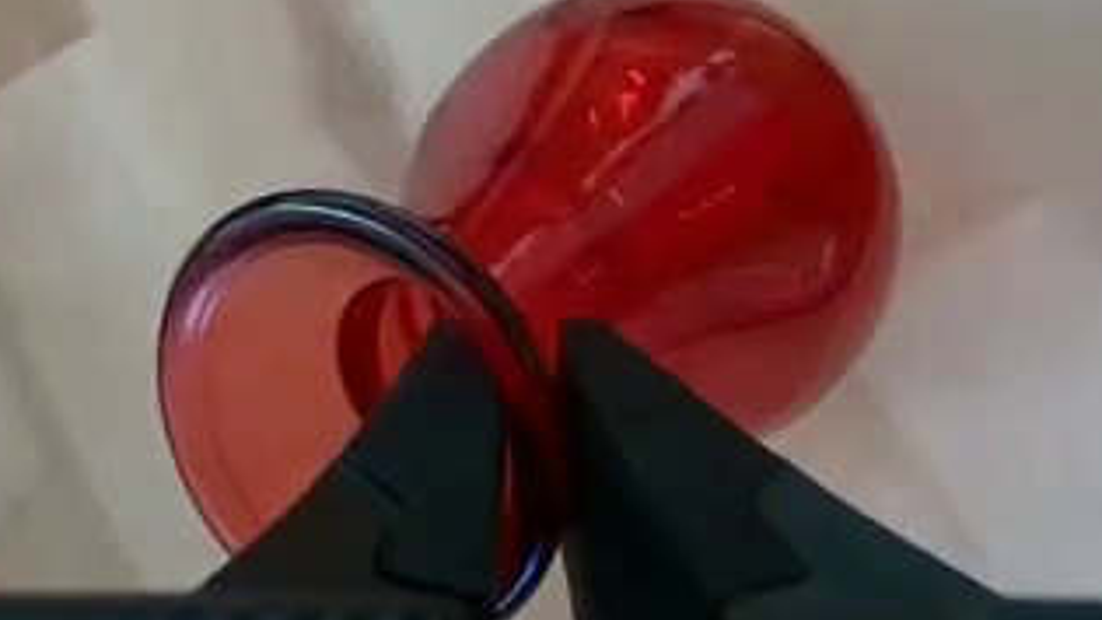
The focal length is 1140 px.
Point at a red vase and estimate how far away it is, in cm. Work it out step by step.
Location: (648, 187)
Edges: (209, 517), (851, 92)
Size in the image = √((851 − 209)² + (517 − 92)²) = 770 px
Real size ≈ 9.1 cm
Depth = focal length × real size / size in the image = 1140 × 9.1 / 770 = 13.5 cm
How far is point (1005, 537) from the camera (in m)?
0.178
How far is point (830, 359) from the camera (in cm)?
14.0
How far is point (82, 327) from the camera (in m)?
0.213
